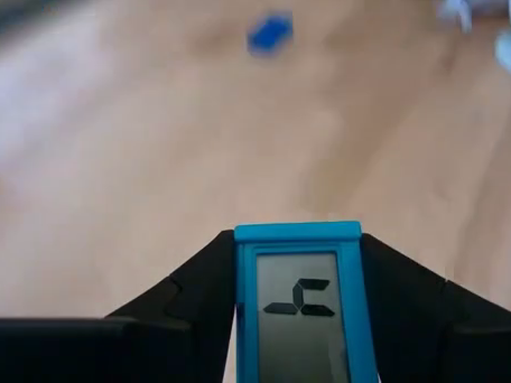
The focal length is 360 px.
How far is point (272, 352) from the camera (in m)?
0.085
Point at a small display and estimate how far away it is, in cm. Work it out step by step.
Position in the image: (303, 345)
Edge pixels: (258, 319), (342, 317)
Apparent span = √((342 - 258)² + (319 - 317)²) = 84 px
Actual span ≈ 2.0 cm
Depth = focal length · actual span / apparent span = 360 · 2.0 / 84 = 8.6 cm
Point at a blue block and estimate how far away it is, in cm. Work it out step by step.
Position in the image: (270, 35)
Edge pixels: (260, 23), (281, 45)
Apparent span = √((281 - 260)² + (45 - 23)²) = 30 px
Actual span ≈ 4.1 cm
Depth = focal length · actual span / apparent span = 360 · 4.1 / 30 = 49.2 cm
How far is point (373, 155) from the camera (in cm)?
35.8
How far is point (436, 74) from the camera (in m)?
0.427
